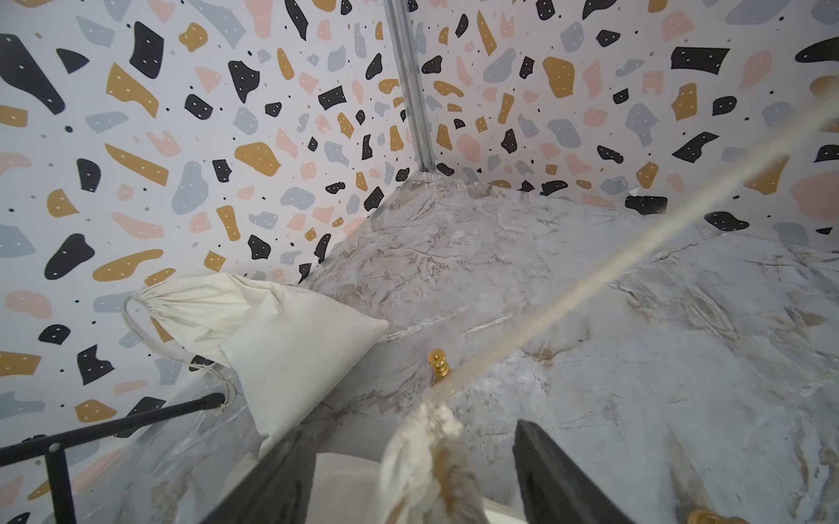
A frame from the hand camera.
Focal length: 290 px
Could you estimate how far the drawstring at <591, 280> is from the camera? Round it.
39 cm

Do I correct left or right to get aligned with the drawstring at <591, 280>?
right

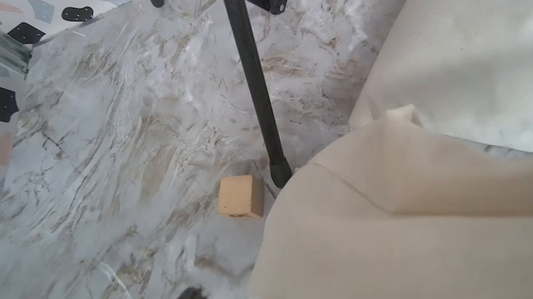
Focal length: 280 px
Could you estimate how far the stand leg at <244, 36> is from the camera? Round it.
17 cm

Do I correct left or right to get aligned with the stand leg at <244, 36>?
left

